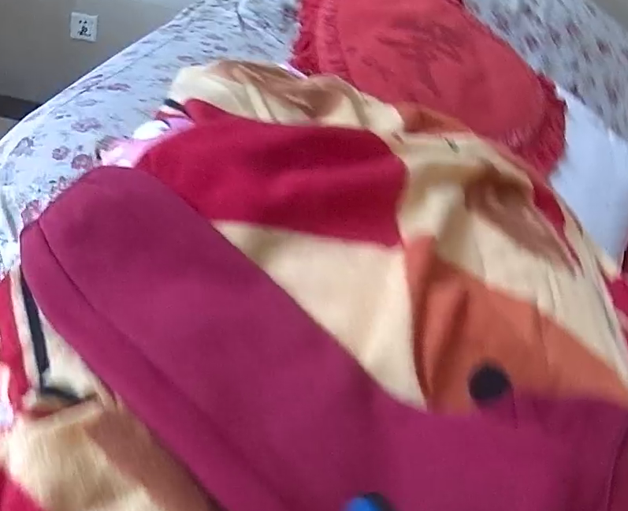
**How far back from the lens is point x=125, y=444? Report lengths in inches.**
5.3 in

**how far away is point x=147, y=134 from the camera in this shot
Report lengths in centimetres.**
28.4 cm

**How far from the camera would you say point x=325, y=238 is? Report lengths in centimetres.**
27.7 cm

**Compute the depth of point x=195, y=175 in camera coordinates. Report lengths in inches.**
10.2 in

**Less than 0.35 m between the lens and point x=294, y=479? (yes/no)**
yes

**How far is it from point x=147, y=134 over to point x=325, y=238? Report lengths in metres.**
0.125 m

